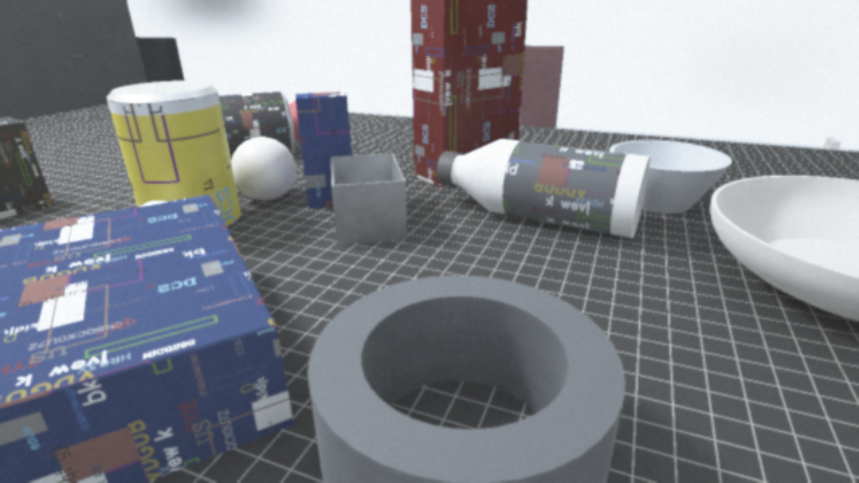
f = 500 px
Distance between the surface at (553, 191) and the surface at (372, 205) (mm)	136 mm
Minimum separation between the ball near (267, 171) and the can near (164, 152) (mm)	8 mm
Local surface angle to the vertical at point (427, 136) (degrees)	0°
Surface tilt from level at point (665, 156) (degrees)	65°
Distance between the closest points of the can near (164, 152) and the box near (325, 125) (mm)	56 mm
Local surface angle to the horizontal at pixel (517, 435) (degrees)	0°
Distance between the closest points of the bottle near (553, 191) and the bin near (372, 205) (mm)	36 mm
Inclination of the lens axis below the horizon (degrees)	26°
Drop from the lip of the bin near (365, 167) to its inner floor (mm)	46 mm
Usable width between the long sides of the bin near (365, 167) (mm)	50 mm
